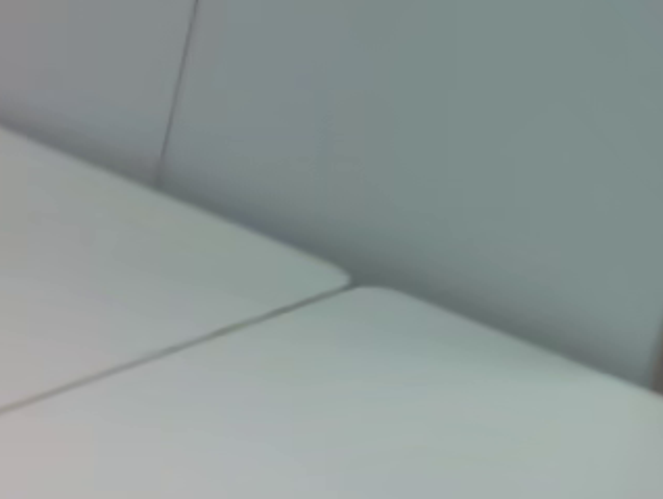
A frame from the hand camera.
The spot at pixel <401, 26> appears at a camera distance of 0.855 meters.
The straight-line distance between the spot at pixel <167, 203> and the spot at pixel <213, 236> is 0.066 meters.
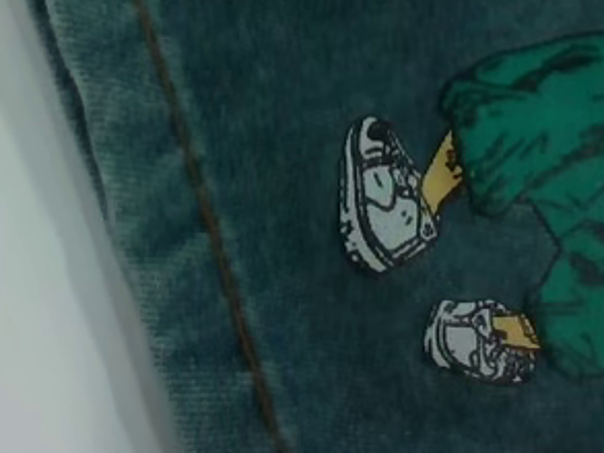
The spot at pixel <279, 147> appears at a camera distance of 0.197 meters.
The straight-line distance between the spot at pixel <126, 246> and the hem at <170, 208> is 0.009 meters.
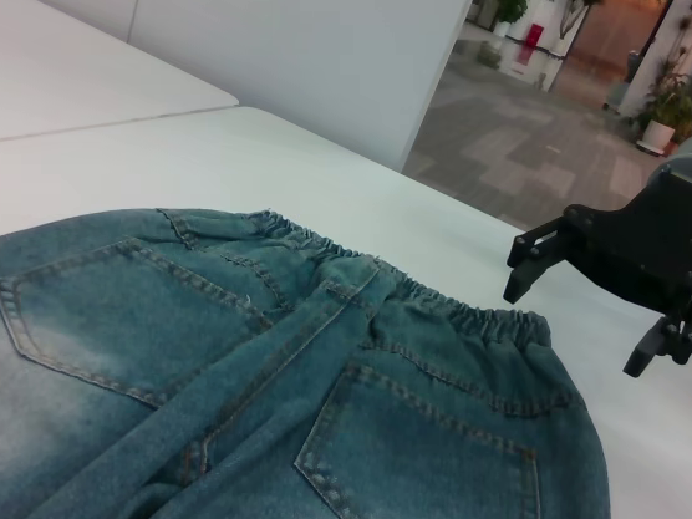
The spot at pixel <126, 261> appears at a camera distance of 0.444 meters.
The straight-line distance between the spot at pixel <573, 108> and the waistband at <463, 311> is 6.464 meters.
